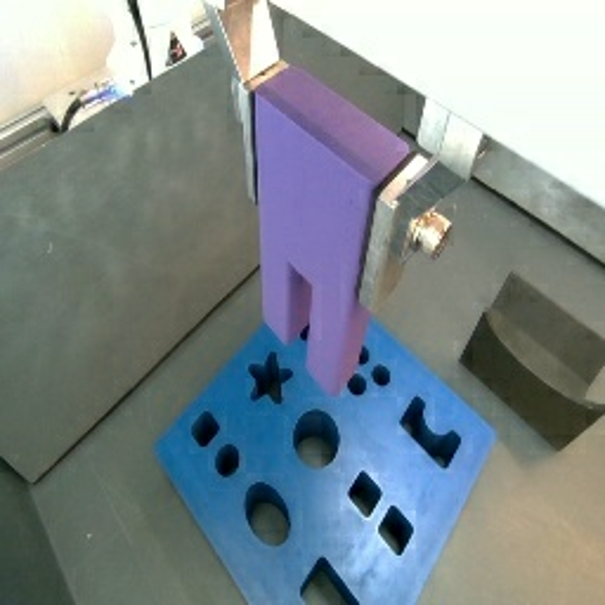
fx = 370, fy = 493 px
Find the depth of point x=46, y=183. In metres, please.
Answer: Its depth is about 0.366 m.
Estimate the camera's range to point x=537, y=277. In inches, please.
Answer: 19.2 in from the camera.
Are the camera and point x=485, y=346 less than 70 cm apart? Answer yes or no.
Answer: yes
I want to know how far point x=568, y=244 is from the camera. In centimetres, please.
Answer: About 51.4 cm.
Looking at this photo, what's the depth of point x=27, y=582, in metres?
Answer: Estimated at 0.296 m.
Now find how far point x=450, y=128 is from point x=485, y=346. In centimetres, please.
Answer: The distance is about 35.0 cm.
